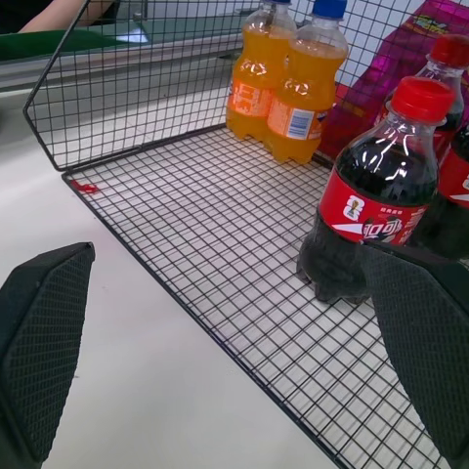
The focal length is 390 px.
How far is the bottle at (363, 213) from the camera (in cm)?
24.8
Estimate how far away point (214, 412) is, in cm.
22.1
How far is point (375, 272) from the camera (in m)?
0.091
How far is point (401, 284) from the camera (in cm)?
8.1
